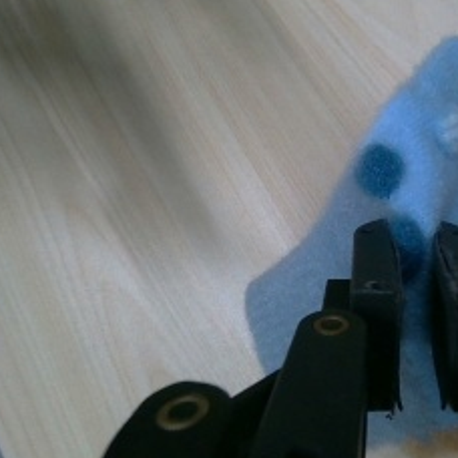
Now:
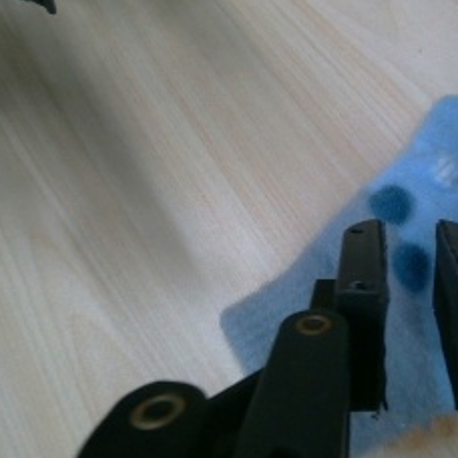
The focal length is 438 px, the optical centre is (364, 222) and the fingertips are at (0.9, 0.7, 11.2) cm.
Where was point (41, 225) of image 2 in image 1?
[75, 196]
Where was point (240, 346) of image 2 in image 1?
[256, 319]
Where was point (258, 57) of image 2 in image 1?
[286, 50]
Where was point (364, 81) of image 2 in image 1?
[384, 79]
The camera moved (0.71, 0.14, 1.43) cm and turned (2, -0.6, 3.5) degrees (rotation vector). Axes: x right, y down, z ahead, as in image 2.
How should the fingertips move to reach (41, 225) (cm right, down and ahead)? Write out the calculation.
Same point in image 1: (75, 196)
Lens distortion: small
Without the rotation = (75, 196) rotated by (-2, 0.6, -3.5) degrees = (81, 229)
Shift in x = 81 - 41 = 40 px
Pixels from centre = 81 - 364 = -283 px
Depth = (focal length * move right - pixels from centre * move ahead) / shift = (438 * 0.71 - (-283) * 1.43) / 40 = (310.98 - (-404.69)) / 40 = 715.67 / 40 = 17.9 cm
Right of the camera ~ -13.4 cm
Down from the camera ~ 0.1 cm
From the fingertips = (right, down, depth) - fingertips = (-13.4, 0.1, 17.9) - (0.9, 0.7, 11.2) = (-14.3, -0.6, 6.7) cm
Would the fingertips close on that exact spot? no
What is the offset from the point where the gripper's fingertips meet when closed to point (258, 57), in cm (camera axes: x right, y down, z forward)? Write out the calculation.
Same point in image 1: (286, 50)
Lens distortion: small
Without the rotation = (286, 50) rotated by (-2, 0.6, -3.5) degrees = (282, 73)
Shift in x = 282 - 258 = 24 px
Pixels from centre = 282 - 364 = -82 px
Depth = (focal length * move right - pixels from centre * move ahead) / shift = (438 * 0.71 - (-82) * 1.43) / 24 = (310.98 - (-117.26)) / 24 = 428.24 / 24 = 17.8 cm
Right of the camera = (x - centre x) * depth / focal length = (258 - 364) * 17.8 / 438 = -4.3 cm
Down from the camera = (y - centre y) * depth / focal length = (57 - 222) * 17.8 / 438 = -6.7 cm
From the fingertips = (right, down, depth) - fingertips = (-4.3, -6.7, 17.8) - (0.9, 0.7, 11.2) = (-5.2, -7.4, 6.6) cm
Would the fingertips close on that exact spot? no
